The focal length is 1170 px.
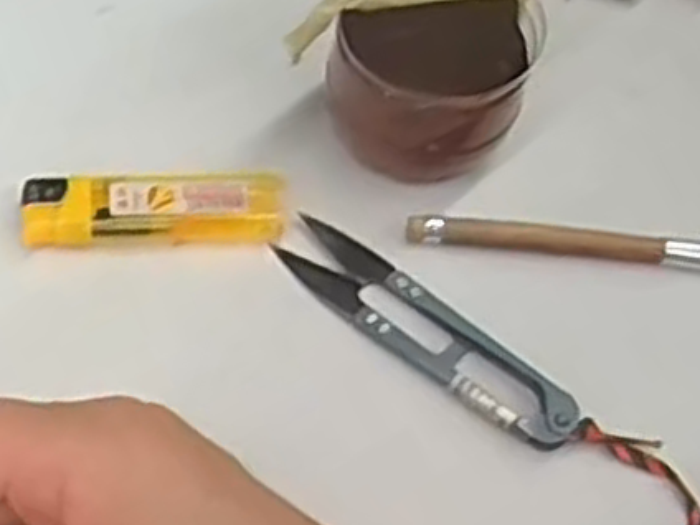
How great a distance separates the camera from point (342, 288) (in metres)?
0.35

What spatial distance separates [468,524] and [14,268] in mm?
153

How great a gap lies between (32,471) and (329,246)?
6.04 inches

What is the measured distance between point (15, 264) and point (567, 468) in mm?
173

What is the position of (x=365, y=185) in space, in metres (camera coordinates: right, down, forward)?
(0.005, -0.024, 0.378)

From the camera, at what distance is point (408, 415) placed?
338 mm

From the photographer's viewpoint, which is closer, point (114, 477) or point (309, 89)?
point (114, 477)

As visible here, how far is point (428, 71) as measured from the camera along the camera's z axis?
0.39 metres

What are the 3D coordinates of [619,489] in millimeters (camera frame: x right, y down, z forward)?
(76, 64, 335)

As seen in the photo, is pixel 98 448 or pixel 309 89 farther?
pixel 309 89

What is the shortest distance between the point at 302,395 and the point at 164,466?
0.11m

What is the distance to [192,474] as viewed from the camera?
23.2 cm

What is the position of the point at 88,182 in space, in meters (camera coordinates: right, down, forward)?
(-0.079, -0.024, 0.352)

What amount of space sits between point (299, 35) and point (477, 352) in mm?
107

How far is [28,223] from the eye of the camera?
1.131 feet

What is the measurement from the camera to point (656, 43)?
1.411 ft

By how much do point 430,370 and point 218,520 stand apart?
128mm

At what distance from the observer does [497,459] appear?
1.097 ft

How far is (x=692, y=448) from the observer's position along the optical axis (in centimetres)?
34.1

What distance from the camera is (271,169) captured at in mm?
377
